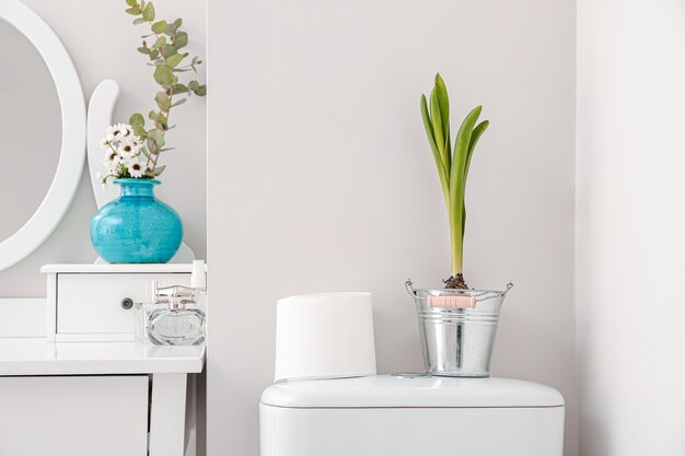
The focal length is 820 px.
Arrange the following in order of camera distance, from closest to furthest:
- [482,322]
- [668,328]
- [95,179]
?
[668,328] < [482,322] < [95,179]

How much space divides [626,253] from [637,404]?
197mm

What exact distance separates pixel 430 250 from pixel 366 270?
106 millimetres

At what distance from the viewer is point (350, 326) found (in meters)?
1.19

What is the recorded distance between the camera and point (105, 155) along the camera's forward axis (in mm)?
1703

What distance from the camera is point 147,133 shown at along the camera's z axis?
5.81 feet

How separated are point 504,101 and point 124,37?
0.98 metres

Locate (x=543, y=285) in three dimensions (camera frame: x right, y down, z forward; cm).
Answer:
(32, 9, 129)

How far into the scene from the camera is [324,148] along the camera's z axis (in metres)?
1.29

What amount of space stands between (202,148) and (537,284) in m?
0.91

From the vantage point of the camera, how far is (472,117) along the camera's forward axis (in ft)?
3.91

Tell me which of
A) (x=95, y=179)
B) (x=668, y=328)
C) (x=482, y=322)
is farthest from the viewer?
(x=95, y=179)

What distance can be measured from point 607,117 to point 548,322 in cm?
34

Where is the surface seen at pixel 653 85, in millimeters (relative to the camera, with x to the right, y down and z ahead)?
(380, -174, 998)

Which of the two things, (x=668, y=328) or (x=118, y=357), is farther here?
(x=118, y=357)

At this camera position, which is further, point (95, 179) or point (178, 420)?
point (95, 179)

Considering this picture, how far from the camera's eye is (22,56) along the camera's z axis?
1.85 metres

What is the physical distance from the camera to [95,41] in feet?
6.15

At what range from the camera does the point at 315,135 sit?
1.29 m

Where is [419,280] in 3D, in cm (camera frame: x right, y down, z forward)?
(12, 8, 129)

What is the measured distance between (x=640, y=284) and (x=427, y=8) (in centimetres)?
55

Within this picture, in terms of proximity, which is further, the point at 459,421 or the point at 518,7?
the point at 518,7

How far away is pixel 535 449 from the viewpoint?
3.54 feet
